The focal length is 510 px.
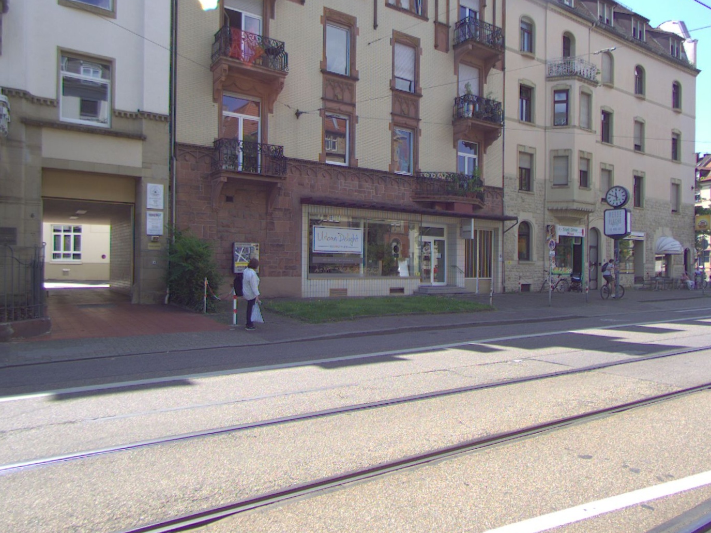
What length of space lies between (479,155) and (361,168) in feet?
23.8

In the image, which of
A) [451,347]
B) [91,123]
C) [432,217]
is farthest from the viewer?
[432,217]

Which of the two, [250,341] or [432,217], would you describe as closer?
[250,341]

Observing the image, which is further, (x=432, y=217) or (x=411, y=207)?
(x=432, y=217)

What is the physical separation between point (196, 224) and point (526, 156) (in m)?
18.2

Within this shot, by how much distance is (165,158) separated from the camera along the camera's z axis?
16183 mm

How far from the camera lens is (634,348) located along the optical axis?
371 inches

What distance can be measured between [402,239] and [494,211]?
4.90 metres

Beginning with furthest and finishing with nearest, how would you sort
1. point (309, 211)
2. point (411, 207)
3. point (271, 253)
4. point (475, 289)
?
point (475, 289) → point (411, 207) → point (309, 211) → point (271, 253)

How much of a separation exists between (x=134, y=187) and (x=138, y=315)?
547 cm

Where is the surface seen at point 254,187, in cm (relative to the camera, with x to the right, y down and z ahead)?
(-365, -270, 1810)

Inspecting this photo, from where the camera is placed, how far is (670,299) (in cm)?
2532

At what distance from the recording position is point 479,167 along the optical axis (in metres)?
25.0

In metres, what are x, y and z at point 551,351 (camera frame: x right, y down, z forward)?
(3.34, 1.40, 8.82)

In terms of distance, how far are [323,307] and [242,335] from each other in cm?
358

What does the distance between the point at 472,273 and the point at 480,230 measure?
2.10 m

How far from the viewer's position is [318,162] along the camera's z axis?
19.6 meters

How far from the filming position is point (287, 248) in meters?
18.9

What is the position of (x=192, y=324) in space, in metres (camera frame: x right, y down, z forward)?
(-3.57, 1.23, 11.02)

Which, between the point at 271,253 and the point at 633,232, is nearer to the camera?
the point at 271,253

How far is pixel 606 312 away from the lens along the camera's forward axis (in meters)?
18.0

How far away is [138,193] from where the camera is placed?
15.7m

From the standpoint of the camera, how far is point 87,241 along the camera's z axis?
115 feet
